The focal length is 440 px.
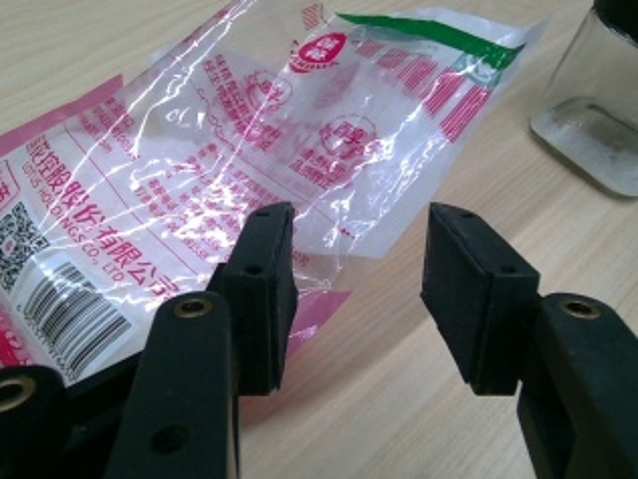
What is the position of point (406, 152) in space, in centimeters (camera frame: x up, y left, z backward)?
(3.1, -3.1, -15.4)

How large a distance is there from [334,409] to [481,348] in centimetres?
8.1

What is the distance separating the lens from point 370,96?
0.167 metres

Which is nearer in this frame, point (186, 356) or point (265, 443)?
point (186, 356)

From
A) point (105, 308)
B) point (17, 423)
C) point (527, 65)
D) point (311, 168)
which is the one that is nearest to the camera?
point (17, 423)

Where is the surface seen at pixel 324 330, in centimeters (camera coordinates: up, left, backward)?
(-3.4, -0.2, -16.6)

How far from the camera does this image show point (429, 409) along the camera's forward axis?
15.2 centimetres

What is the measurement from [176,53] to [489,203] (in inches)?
5.89

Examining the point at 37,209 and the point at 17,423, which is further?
the point at 37,209

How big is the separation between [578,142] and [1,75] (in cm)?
30.0

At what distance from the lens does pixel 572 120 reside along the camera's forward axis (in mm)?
212

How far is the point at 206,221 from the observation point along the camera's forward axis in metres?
0.151

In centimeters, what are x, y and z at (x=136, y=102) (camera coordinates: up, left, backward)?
(4.8, 6.4, -15.4)

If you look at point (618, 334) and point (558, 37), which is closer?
point (618, 334)

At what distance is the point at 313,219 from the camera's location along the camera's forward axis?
0.150m

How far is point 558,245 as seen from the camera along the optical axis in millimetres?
197

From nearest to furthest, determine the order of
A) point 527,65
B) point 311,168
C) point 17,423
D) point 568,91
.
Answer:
point 17,423
point 311,168
point 568,91
point 527,65

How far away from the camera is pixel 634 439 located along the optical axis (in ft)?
0.158

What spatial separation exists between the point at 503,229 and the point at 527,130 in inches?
2.99

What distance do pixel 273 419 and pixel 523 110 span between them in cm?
21.5

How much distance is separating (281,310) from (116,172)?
0.302 ft

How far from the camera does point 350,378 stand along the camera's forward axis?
6.16 inches

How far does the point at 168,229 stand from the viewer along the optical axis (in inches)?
5.75
